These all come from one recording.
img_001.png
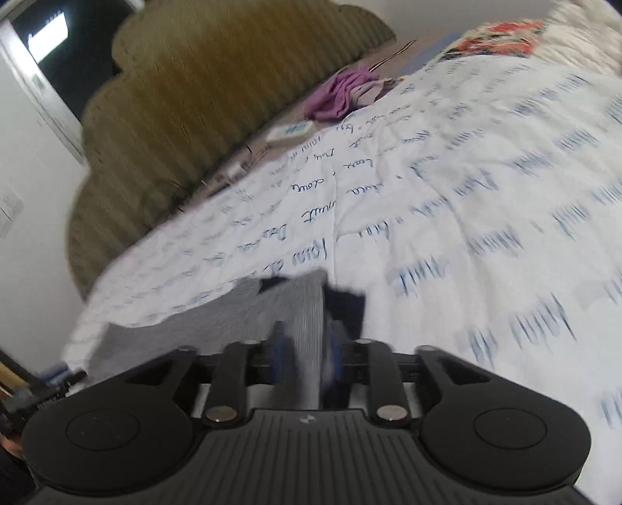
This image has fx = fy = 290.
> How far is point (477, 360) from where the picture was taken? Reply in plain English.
I'd say 126 millimeters.
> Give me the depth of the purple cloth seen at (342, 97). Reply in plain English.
Roughly 636 millimeters from the viewpoint.
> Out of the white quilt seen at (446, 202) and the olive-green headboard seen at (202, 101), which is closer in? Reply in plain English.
Looks like the white quilt.
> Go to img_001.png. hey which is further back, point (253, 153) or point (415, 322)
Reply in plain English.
Point (253, 153) lies farther out.
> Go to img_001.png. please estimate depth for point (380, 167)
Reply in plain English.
Point (380, 167) sits about 299 millimeters away.
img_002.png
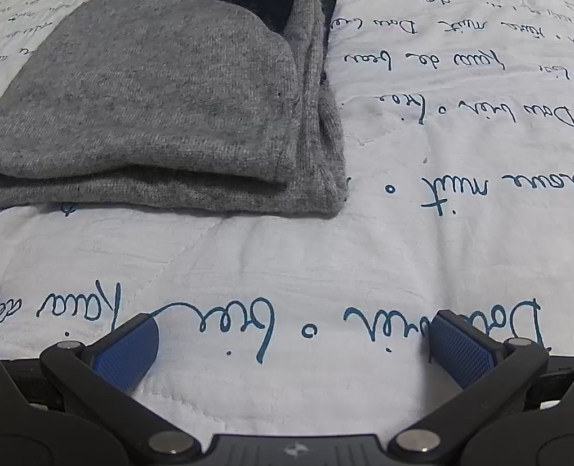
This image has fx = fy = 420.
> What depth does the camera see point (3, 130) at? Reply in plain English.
Its depth is about 181 millimeters.
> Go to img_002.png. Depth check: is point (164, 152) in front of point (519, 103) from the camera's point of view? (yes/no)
yes
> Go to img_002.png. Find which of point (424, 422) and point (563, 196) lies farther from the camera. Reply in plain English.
I think point (563, 196).
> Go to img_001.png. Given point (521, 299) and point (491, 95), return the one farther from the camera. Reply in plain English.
The more distant is point (491, 95).
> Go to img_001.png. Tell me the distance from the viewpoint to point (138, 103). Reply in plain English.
About 777 millimeters.
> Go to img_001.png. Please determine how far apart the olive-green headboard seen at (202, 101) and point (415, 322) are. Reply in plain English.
Roughly 1075 millimeters in a straight line.
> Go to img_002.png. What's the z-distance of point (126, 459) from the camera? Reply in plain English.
Its depth is about 52 millimeters.
